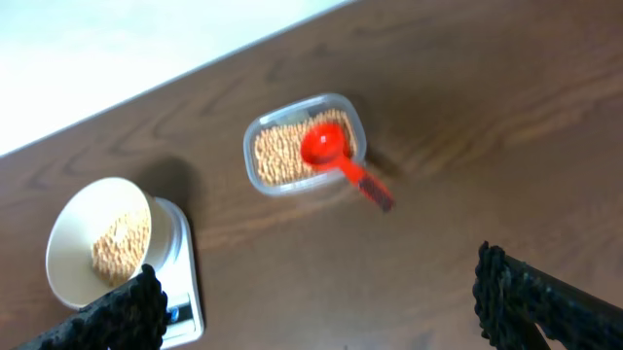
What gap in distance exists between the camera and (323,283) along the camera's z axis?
1.377ft

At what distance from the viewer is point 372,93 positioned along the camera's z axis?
492mm

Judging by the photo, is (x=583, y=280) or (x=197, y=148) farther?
(x=197, y=148)

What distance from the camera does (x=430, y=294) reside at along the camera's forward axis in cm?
38.2

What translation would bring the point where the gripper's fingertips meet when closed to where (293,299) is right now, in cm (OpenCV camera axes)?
(-2.0, 13.5, 32.8)

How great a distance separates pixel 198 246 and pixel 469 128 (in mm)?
432

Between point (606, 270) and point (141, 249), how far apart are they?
1.898ft

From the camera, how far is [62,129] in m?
0.648

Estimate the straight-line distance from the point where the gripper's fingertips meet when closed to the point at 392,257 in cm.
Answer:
33.9

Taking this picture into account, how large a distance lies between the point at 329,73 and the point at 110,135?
0.436 meters

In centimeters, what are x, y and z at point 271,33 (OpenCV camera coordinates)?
(-6.9, -25.8, 58.1)

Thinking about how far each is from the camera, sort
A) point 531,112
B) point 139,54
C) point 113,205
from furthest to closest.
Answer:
point 139,54 > point 113,205 > point 531,112

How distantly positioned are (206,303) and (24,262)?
0.379 m

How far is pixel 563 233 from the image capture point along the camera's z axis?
0.366m

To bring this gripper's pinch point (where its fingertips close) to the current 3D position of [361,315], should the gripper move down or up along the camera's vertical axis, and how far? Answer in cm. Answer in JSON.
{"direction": "down", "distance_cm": 14.4}

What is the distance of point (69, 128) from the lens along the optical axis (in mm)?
644

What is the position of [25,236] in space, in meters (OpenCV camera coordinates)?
(-0.524, 0.118, 0.580)

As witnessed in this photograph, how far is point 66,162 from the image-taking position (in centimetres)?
61.5

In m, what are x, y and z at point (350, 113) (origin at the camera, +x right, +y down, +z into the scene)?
(0.055, -0.078, 0.410)

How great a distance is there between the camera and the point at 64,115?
2.017 feet

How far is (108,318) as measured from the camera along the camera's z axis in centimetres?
7.4

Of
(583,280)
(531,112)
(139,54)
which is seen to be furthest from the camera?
(139,54)

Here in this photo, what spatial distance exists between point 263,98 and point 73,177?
1.310 feet

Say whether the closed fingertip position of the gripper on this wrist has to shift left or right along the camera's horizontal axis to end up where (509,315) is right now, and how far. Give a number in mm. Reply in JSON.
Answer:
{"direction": "right", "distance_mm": 46}

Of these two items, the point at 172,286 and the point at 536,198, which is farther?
the point at 172,286

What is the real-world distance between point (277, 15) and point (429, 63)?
27.2cm

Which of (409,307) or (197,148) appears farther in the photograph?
(197,148)
